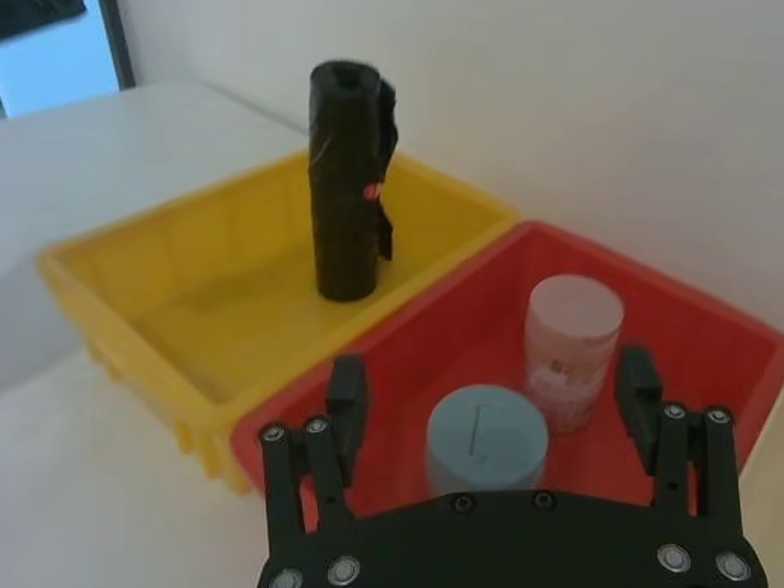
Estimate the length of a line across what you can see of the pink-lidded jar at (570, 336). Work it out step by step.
Real size ≈ 8.9 cm
Opposite edges: (553, 431), (582, 277)
Size in pixels = √((582 - 553)² + (431 - 277)²) = 157 px
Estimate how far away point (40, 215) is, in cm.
47.2
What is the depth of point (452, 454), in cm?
23.3
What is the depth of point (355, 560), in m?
0.102
